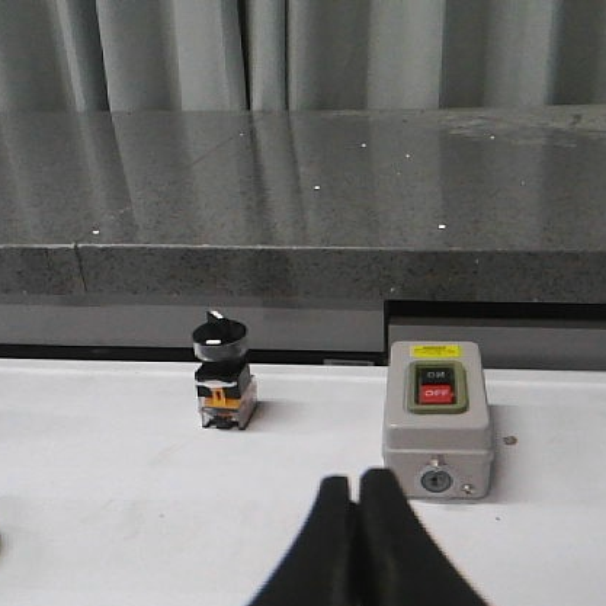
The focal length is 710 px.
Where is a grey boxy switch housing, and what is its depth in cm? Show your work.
Position in the image: (438, 442)
Edges: (384, 420), (490, 420)
Apparent size = 490 − 384 = 106 px
Physical size ≈ 5.6 cm
Depth = focal length × physical size / apparent size = 710 × 5.6 / 106 = 37.5 cm
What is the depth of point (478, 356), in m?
0.440
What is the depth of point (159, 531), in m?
0.384
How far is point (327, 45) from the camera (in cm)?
104.2
